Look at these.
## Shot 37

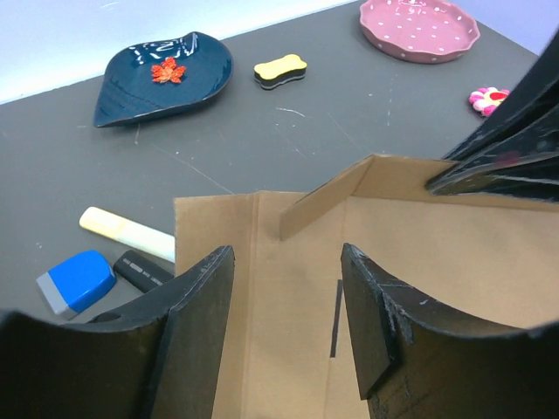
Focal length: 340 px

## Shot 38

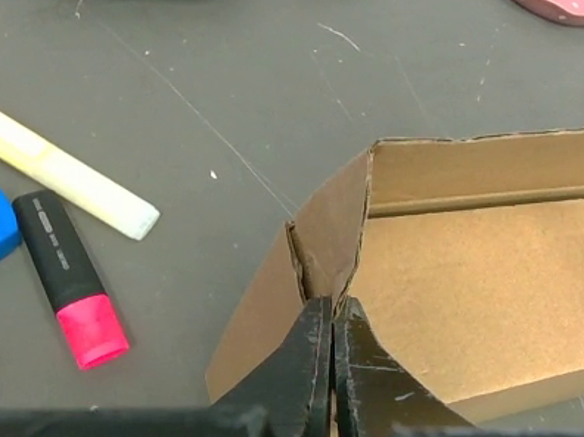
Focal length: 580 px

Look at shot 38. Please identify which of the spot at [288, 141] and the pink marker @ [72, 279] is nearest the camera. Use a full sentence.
When the spot at [288, 141] and the pink marker @ [72, 279] are compared by distance to the camera, the closer is the pink marker @ [72, 279].

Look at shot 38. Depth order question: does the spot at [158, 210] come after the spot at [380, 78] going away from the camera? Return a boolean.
false

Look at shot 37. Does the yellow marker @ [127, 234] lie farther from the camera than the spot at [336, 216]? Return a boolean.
true

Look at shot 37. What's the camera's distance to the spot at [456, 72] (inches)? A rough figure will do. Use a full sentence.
The spot at [456, 72] lies at roughly 21 in from the camera.

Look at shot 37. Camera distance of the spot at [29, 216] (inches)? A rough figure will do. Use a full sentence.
The range from the camera to the spot at [29, 216] is 14 in.

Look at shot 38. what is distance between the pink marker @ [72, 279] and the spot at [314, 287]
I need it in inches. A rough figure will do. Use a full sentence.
The vector from the pink marker @ [72, 279] to the spot at [314, 287] has a length of 8 in.

